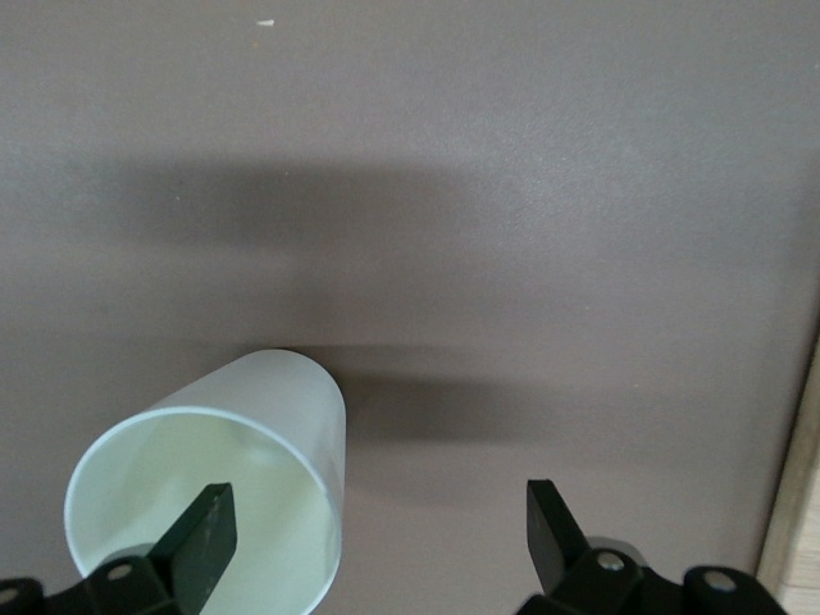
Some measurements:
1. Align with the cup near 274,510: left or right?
left
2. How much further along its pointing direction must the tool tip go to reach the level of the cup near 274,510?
around 1.0 inches
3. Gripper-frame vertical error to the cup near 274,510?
down 0.8 inches
